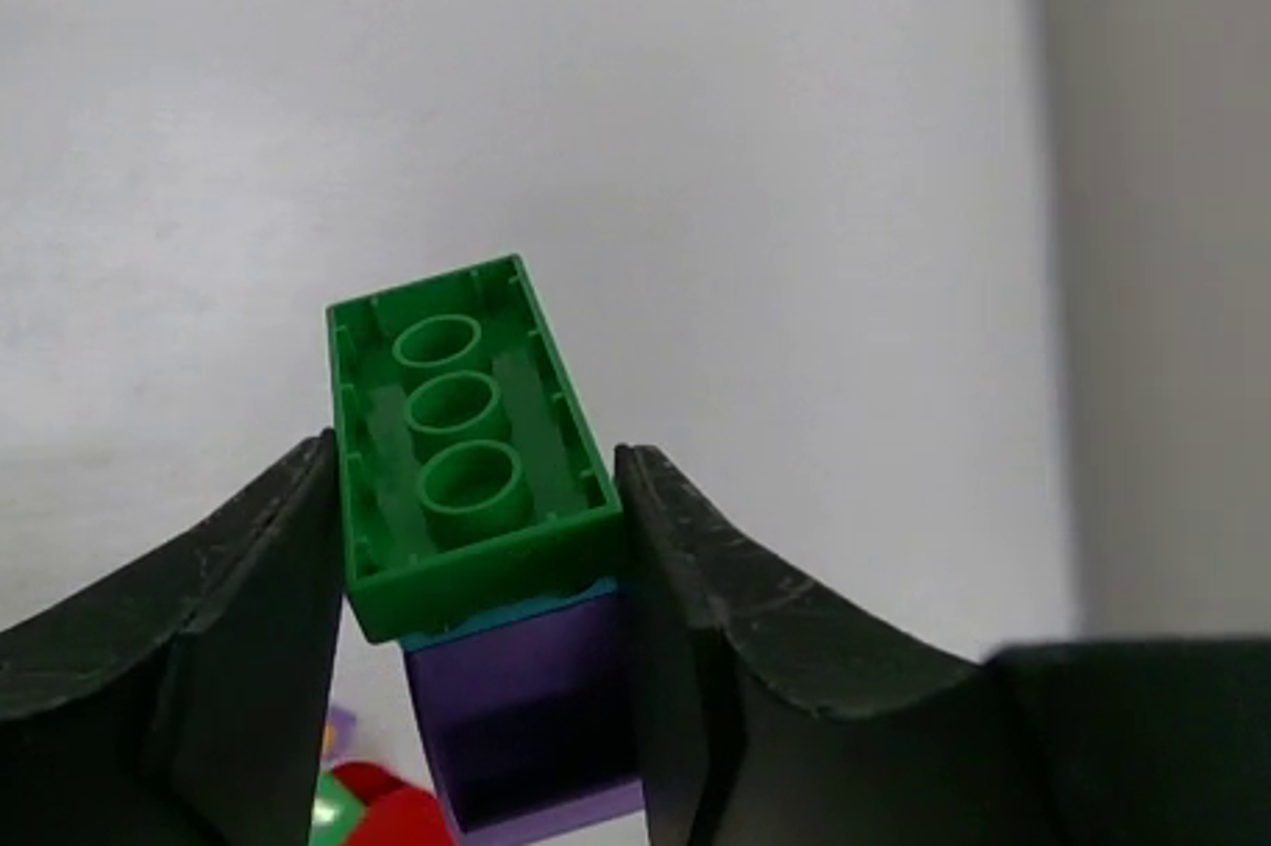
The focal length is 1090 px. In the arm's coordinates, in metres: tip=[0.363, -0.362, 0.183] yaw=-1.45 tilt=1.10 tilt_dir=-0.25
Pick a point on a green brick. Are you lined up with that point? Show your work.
Green brick: pixel (465, 455)
Going straight down, the gripper lands at: (477, 465)
Error right in the picture ≈ -0.012 m
Error up in the picture ≈ 0.001 m
Picture right, in the arm's axes = (cos(yaw), sin(yaw)) = (cos(-1.45), sin(-1.45)) = (0.121, -0.993)
Picture up, in the arm's axes = (-sin(yaw), cos(yaw)) = (0.993, 0.121)
Move = error right · picture right + error up · picture up = -0.012 · (0.121, -0.993) + 0.001 · (0.993, 0.121) = (0.000, 0.012) m
Goal = tip + move = (0.363, -0.362) + (0.000, 0.012) = (0.363, -0.350) m
Length of the move = √(0.000² + 0.012²) = 0.012 m
Lined up (within 0.02 m)? 0.012 < 0.02, so yes
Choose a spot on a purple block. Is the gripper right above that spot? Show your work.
Purple block: pixel (527, 736)
Going straight down, the gripper lands at: (477, 465)
Error right in the picture ≈ -0.005 m, after correcting for the viewing angle (in raw pixels, the point is right of the landing spot)
Error up in the picture ≈ -0.032 m
Picture right, in the arm's axes = (cos(yaw), sin(yaw)) = (cos(-1.45), sin(-1.45)) = (0.121, -0.993)
Picture up, in the arm's axes = (-sin(yaw), cos(yaw)) = (0.993, 0.121)
Move = error right · picture right + error up · picture up = -0.005 · (0.121, -0.993) + (-0.032) · (0.993, 0.121) = (-0.032, 0.001) m
Goal = tip + move = (0.363, -0.362) + (-0.032, 0.001) = (0.331, -0.361) m
Length of the move = √((-0.032)² + 0.001²) = 0.032 m
Lined up (within 0.02 m)? 0.032 ≥ 0.02, so no
